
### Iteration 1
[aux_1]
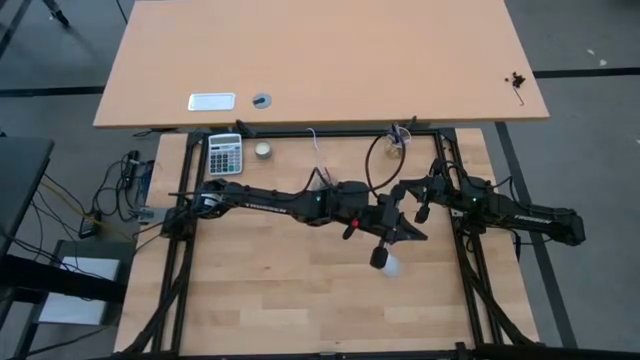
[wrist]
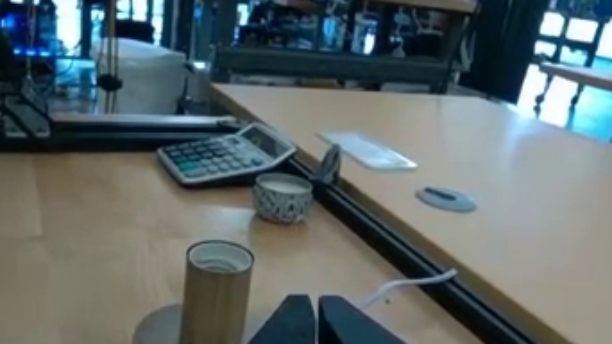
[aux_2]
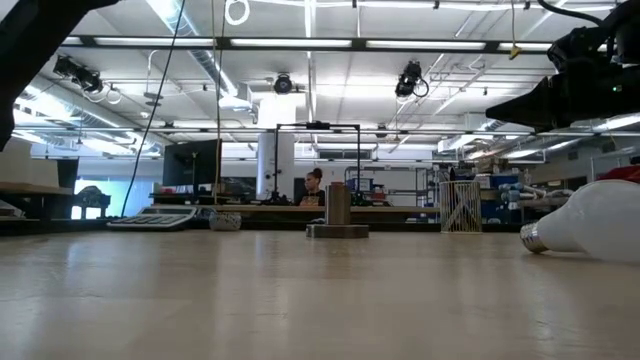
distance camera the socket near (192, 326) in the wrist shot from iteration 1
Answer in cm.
About 34.6 cm.
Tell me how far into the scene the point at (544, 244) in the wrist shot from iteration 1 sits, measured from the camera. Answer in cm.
Around 64.8 cm.

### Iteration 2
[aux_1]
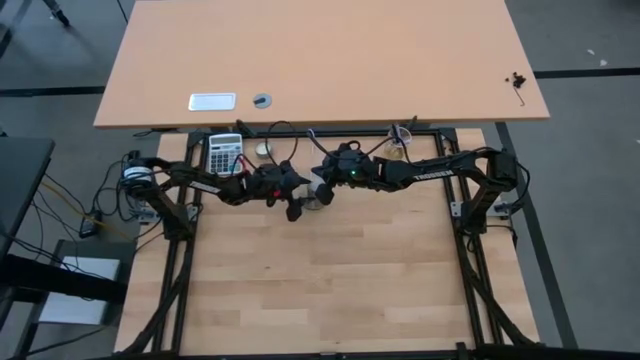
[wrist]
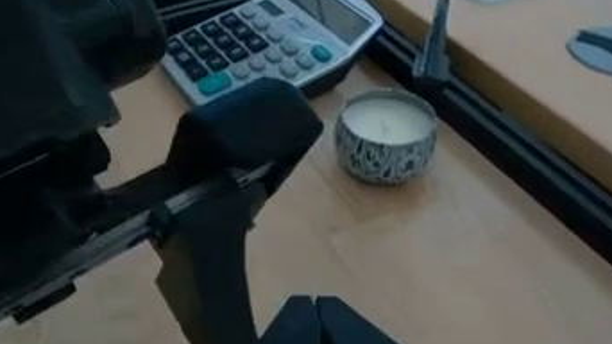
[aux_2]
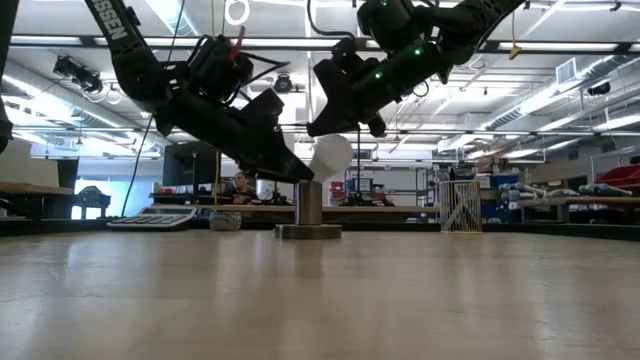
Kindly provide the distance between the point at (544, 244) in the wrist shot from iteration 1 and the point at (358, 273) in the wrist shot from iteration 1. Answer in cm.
About 24.7 cm apart.
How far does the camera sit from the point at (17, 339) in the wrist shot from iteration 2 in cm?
Estimated at 28.1 cm.
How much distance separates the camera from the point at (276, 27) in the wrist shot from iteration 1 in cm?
Around 277.8 cm.
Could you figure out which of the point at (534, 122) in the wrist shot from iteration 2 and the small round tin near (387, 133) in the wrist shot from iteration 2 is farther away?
The point at (534, 122) in the wrist shot from iteration 2, by depth.
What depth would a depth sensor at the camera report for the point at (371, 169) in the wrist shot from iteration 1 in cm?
It's 81.3 cm away.
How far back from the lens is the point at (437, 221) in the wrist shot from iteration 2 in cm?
Looks like 35.0 cm.
